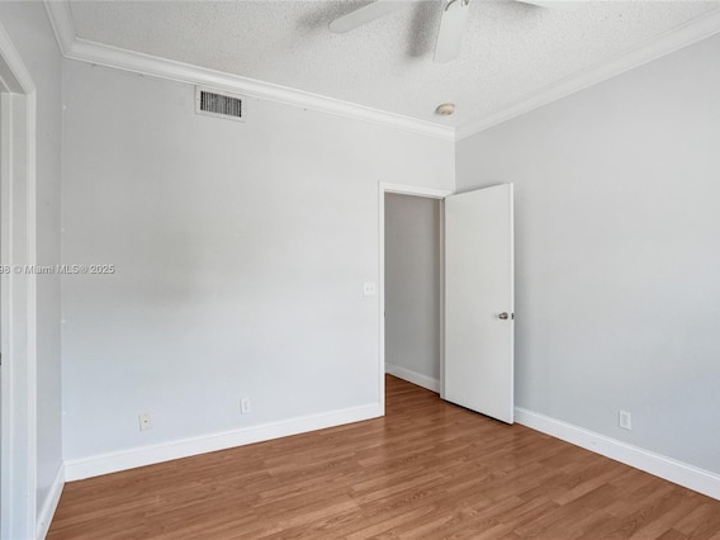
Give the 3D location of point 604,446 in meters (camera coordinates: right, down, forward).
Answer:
(1.73, 1.26, 2.73)

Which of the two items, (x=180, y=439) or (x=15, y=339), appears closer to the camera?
(x=15, y=339)

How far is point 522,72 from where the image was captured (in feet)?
9.15

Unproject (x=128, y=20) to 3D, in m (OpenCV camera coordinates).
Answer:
(-1.32, -1.43, 2.18)

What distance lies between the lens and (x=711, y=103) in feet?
7.41

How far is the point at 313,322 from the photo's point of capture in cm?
317

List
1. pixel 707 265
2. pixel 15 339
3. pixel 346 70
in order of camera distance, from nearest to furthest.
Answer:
pixel 15 339 < pixel 707 265 < pixel 346 70

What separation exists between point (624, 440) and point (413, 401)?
1.77 m

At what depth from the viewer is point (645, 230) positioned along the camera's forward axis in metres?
2.54

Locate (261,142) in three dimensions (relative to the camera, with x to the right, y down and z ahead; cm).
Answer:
(-76, -98, 294)

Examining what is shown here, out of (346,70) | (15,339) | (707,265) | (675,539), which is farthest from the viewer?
(346,70)

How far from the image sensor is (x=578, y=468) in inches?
101

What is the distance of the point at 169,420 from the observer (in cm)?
261

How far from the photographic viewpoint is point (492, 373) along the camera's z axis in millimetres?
3358

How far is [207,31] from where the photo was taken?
2.28m

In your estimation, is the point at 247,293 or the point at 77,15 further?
the point at 247,293

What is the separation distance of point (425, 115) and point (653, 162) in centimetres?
182

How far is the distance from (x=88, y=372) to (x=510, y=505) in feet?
8.67

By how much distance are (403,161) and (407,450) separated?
8.15 feet

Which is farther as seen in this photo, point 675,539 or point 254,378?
point 254,378

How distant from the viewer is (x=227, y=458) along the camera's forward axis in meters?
2.65

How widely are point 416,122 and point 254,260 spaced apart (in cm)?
203

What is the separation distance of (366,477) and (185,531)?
3.45ft
